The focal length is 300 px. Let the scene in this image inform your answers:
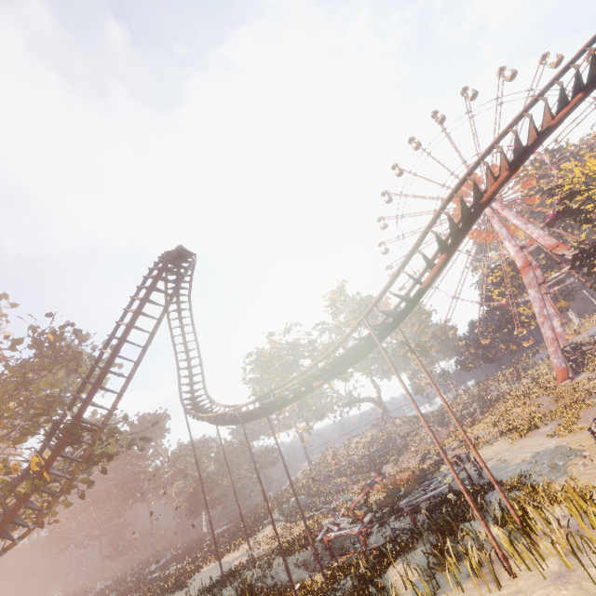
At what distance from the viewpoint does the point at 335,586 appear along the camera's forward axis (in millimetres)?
14844

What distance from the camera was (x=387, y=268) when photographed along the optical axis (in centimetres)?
6481

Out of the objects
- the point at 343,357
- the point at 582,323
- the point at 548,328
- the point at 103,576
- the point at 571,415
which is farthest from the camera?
the point at 582,323

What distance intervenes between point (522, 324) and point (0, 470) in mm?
64175

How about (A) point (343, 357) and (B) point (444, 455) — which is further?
(A) point (343, 357)

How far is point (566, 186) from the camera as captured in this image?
3083cm

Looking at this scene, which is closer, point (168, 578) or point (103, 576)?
point (168, 578)

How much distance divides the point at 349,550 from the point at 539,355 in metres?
74.3

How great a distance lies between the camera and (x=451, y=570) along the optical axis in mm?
10867

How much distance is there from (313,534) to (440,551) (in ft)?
43.4

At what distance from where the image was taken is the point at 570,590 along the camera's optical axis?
23.3ft

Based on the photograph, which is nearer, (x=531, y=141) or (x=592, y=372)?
(x=531, y=141)

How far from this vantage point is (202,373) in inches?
1108

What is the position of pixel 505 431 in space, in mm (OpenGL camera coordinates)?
(19697, -12703, -28328)

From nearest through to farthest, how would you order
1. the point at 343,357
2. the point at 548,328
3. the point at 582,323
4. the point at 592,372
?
the point at 343,357, the point at 592,372, the point at 548,328, the point at 582,323

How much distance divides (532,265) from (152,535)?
83262 mm

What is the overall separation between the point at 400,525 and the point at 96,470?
87934 mm

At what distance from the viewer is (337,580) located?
1474 cm

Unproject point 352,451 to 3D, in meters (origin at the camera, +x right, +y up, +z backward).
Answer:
(9.51, -26.75, -52.03)

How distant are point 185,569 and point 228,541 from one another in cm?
655

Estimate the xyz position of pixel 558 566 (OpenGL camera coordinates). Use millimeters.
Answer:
(7158, -7389, -8195)

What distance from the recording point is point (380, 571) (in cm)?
1365

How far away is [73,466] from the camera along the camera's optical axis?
61.5 ft
